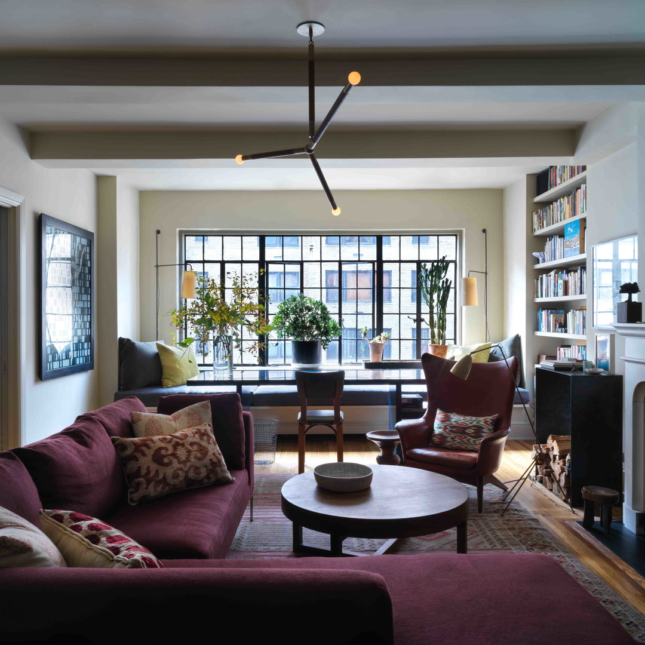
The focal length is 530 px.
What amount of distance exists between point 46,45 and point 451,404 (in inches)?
139

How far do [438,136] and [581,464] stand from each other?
8.99 feet

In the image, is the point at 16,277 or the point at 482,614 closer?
the point at 482,614

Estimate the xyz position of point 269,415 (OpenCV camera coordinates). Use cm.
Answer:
(-59, 103, 587)

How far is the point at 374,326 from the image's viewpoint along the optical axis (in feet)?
21.6

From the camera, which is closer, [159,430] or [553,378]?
[159,430]

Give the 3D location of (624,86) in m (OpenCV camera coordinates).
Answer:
(1.79, -1.39, 3.13)

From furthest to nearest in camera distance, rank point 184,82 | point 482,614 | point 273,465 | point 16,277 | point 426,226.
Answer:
point 426,226 → point 273,465 → point 16,277 → point 184,82 → point 482,614

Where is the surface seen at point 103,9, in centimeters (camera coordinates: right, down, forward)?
(-107, -152, 258)

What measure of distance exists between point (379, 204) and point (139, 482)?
4.75 m

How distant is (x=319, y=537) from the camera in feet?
10.4

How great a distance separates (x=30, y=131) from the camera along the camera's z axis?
430 cm

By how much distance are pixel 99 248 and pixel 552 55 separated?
4483 millimetres

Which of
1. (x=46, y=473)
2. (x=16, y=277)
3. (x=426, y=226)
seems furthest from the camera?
(x=426, y=226)

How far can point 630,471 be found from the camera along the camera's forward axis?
3.29m

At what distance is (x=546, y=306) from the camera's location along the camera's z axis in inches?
227

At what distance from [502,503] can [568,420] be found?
1145 mm

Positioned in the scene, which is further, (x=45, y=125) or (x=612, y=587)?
(x=45, y=125)

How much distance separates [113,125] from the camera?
4219 millimetres

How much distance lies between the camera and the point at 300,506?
95.3 inches

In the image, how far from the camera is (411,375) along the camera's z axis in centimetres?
466

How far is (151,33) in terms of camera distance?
2822 millimetres

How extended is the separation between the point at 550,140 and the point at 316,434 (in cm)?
368
